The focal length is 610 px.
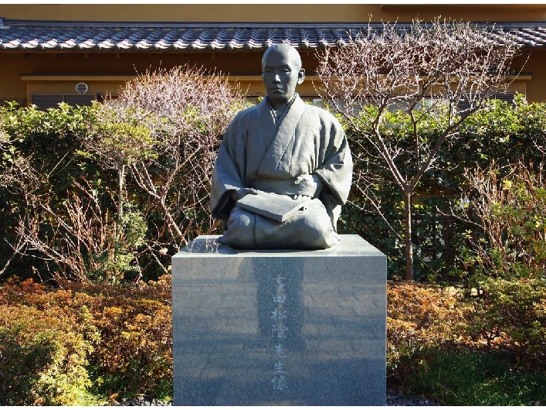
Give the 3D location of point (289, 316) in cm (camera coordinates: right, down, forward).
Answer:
(10, 68, 377)

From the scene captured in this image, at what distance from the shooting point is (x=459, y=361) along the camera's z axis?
5056 millimetres

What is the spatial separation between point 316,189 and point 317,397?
140cm

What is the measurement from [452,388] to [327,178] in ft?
6.64

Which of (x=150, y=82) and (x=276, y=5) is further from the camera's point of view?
(x=276, y=5)

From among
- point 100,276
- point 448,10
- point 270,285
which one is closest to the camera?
point 270,285

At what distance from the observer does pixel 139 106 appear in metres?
7.79

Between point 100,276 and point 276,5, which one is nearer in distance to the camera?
point 100,276

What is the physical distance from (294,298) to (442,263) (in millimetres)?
4722

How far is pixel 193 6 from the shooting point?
37.0 ft

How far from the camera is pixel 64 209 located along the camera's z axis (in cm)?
808

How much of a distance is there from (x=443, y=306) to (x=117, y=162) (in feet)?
13.6

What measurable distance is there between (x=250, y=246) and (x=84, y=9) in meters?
8.94

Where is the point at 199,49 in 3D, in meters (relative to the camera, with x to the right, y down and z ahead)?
(-1.12, -2.37, 9.32)

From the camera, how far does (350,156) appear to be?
455 centimetres

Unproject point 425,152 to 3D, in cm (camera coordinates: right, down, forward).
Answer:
(195, -66, 777)

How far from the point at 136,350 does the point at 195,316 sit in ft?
5.31

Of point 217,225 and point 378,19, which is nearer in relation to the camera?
point 217,225

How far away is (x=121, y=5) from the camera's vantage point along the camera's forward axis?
1124 centimetres

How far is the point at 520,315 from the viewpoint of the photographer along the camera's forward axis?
17.5 feet

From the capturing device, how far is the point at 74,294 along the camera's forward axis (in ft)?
20.6

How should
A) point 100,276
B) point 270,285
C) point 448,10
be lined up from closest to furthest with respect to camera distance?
point 270,285
point 100,276
point 448,10

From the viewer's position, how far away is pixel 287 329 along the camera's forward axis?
377cm
